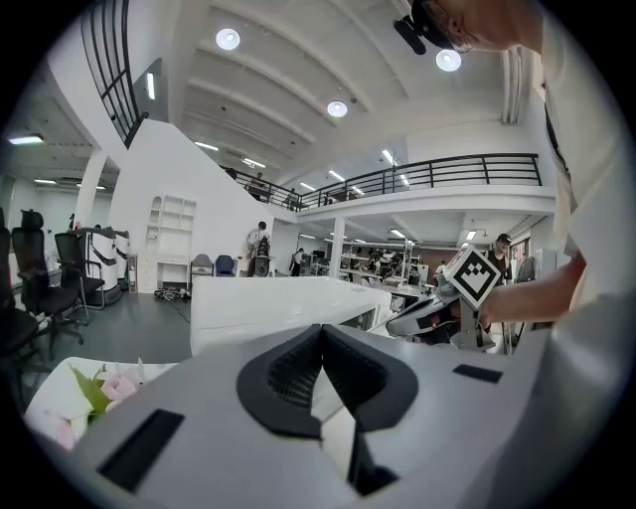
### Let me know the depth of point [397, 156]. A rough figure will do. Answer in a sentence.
The distance from the camera to point [397, 156] is 5.0 m.

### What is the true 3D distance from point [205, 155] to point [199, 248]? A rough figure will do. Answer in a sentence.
Point [205, 155] and point [199, 248] are 2.1 m apart.

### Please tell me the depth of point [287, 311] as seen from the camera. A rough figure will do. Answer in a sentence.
From the viewpoint of this photo, point [287, 311] is 0.2 m away.

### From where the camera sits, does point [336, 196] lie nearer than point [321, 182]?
yes

